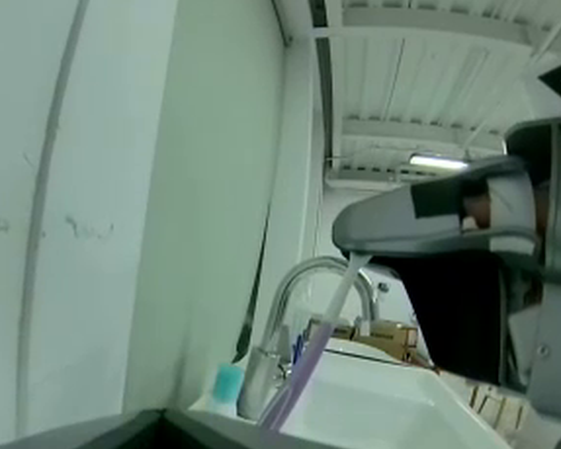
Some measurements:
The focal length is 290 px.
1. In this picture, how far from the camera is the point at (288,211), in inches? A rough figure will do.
The camera is 75 inches from the point at (288,211).
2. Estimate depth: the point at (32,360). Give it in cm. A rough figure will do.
It's roughly 10 centimeters from the lens.
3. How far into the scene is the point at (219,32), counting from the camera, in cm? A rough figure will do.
Around 84 centimeters.
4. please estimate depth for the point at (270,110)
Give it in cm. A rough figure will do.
Approximately 168 centimeters.
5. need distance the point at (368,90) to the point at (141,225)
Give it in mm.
Around 3460 millimeters, point to point.
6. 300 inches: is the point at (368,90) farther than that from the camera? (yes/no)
No
